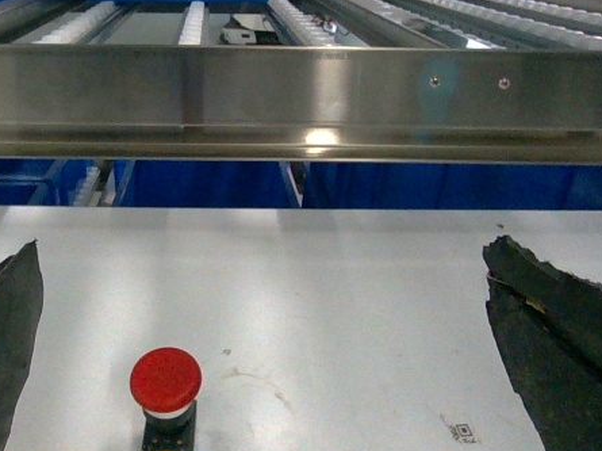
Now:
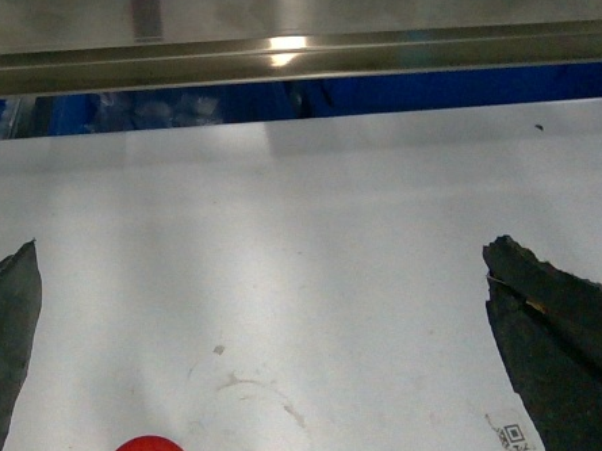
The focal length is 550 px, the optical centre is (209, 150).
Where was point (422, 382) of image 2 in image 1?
[389, 388]
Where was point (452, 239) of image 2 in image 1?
[422, 295]
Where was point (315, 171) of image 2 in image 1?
[314, 242]
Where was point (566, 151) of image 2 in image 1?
[522, 243]
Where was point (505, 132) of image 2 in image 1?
[472, 227]
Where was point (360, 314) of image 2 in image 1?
[342, 338]
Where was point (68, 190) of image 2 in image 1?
[120, 241]
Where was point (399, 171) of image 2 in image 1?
[382, 247]
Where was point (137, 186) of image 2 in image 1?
[173, 242]
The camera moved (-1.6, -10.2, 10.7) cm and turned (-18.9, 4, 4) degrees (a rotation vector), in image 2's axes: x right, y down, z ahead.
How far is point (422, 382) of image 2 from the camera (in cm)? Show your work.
In image 1: (389, 388)
Lens distortion: small
Corrected for the turn = (389, 388) rotated by (18.9, -4, -4) degrees = (344, 181)
Shift in y = 181 - 382 = -201 px
Pixels from centre = 181 - 150 = 31 px
Depth = (focal length * move down - pixels from centre * move ahead) / shift = (550 * (-10.2) - 31 * 10.7) / (-201) = (-5610 - 331.7) / (-201) = -5941.7 / (-201) = 29.6 cm
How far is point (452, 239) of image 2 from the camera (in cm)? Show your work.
In image 1: (422, 295)
Lens distortion: small
Corrected for the turn = (422, 295) rotated by (18.9, -4, -4) degrees = (377, 96)
Shift in y = 96 - 239 = -143 px
Pixels from centre = 96 - 150 = -54 px
Depth = (focal length * move down - pixels from centre * move ahead) / shift = (550 * (-10.2) - (-54) * 10.7) / (-143) = (-5610 - (-577.8)) / (-143) = -5032.2 / (-143) = 35.2 cm
